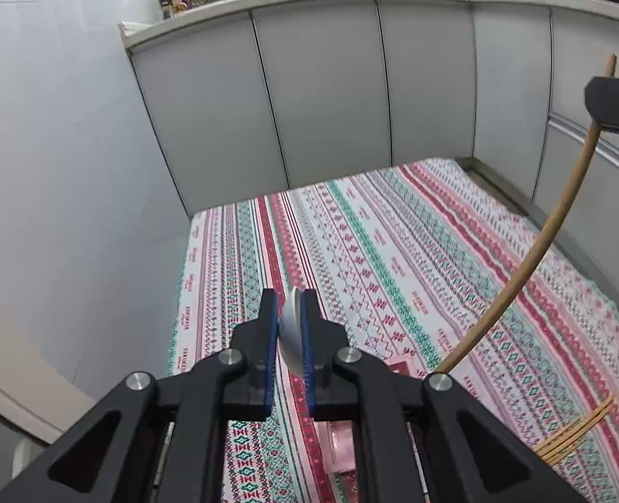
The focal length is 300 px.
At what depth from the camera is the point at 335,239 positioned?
0.469 m

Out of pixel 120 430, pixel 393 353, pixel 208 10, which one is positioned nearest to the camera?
pixel 120 430

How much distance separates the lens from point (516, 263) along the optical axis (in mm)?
363

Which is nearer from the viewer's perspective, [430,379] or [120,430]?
[120,430]

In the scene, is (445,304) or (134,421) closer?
(134,421)

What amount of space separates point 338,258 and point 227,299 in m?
0.170

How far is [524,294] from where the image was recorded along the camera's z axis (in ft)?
1.051

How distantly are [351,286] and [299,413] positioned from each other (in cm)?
18.1

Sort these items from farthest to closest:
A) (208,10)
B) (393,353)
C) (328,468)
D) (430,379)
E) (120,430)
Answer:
(208,10), (393,353), (328,468), (430,379), (120,430)

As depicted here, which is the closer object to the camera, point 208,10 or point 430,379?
point 430,379

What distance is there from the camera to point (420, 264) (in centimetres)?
40.0

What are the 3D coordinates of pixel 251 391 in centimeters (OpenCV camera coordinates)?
(-1.4, 3.7, 7.1)

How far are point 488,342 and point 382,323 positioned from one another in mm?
132

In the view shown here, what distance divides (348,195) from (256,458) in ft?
1.519

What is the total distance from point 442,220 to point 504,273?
0.146 m

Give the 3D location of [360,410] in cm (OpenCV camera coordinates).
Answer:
(1.3, 3.9, 6.6)

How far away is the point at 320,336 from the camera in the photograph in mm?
94

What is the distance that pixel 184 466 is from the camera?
4.5 cm

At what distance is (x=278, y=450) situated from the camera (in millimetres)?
239

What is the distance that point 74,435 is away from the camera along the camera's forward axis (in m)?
0.043

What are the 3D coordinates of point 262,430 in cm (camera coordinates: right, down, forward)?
(-4.4, 18.0, 25.6)

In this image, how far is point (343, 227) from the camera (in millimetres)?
487

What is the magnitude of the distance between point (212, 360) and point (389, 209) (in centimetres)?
47.7
